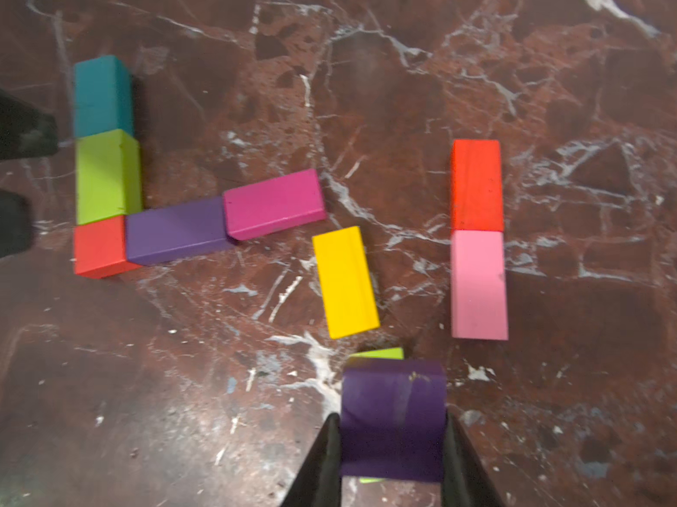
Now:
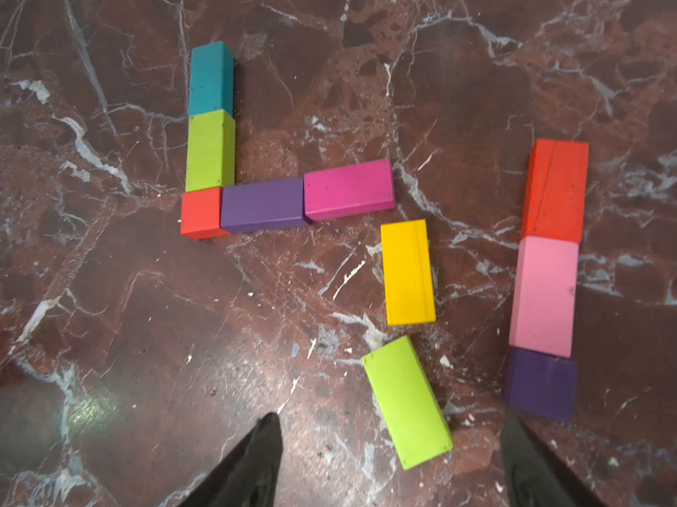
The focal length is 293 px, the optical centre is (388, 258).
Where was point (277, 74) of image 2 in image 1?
[184, 89]
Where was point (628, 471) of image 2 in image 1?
[571, 436]
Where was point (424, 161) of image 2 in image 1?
[351, 168]
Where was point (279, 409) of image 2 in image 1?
[219, 455]
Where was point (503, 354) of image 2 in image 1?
[448, 347]
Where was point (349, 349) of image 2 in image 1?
[293, 372]
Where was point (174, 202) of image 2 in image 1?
[66, 239]
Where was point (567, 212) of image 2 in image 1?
[488, 204]
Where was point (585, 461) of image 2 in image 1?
[534, 435]
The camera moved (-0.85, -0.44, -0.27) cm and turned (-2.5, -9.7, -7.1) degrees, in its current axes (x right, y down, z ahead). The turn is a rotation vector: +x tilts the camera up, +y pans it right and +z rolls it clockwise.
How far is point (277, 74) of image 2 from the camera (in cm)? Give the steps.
In image 1: (184, 89)
Lens distortion: small, but non-square pixels can throw off triangulation
Depth by eye ≈ 24.0 cm
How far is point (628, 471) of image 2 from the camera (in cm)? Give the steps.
In image 1: (571, 436)
Lens distortion: small, but non-square pixels can throw off triangulation
Depth by eye ≈ 15.5 cm
